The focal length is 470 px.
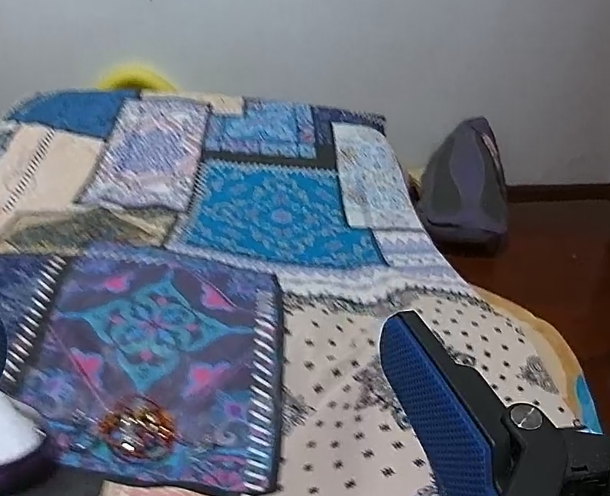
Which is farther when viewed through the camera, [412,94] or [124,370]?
[412,94]

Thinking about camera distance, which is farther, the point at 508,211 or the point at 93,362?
the point at 508,211

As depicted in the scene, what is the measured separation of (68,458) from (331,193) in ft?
1.821

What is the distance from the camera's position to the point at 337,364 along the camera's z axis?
14.06 inches

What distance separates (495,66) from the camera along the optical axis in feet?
5.046

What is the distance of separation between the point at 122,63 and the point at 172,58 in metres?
0.173

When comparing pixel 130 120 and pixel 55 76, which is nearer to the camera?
pixel 130 120

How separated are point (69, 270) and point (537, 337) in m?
0.440

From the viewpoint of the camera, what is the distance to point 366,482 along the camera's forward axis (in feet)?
0.815

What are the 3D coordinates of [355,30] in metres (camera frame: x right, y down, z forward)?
(0.192, -0.695, 1.428)

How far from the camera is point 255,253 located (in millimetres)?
568

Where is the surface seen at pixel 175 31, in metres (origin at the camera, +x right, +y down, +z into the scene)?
(-0.397, -0.694, 1.361)

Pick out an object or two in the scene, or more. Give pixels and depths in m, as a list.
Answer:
- tin [6, 455]: 0.233 m
- jewelry [140, 429]: 0.306 m

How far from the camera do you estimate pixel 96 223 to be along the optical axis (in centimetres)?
52.4

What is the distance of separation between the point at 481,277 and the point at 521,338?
3.595ft

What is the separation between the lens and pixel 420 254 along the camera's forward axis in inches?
24.08

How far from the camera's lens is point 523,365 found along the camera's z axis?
1.138 feet

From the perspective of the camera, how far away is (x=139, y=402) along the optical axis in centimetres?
32.5
